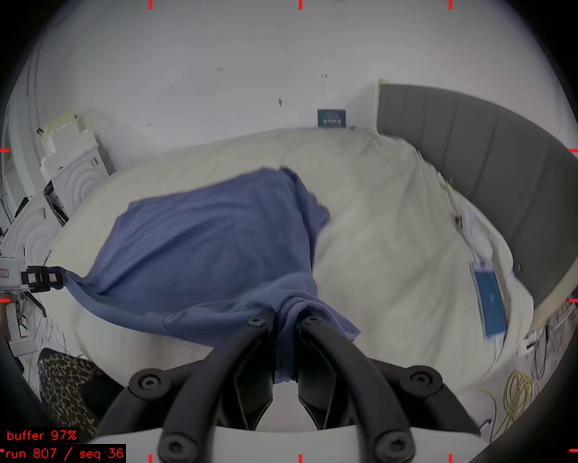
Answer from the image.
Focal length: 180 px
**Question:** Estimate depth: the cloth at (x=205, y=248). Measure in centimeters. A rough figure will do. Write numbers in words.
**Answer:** thirty-two centimetres

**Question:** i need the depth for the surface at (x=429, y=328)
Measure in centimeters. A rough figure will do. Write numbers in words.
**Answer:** eighteen centimetres

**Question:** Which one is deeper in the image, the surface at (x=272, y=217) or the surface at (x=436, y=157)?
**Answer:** the surface at (x=436, y=157)

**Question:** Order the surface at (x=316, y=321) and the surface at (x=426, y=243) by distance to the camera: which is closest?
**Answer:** the surface at (x=316, y=321)

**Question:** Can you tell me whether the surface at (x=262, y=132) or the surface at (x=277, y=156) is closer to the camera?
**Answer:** the surface at (x=277, y=156)

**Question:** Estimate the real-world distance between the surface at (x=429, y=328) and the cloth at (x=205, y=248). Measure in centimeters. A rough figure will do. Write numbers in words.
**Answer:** forty centimetres

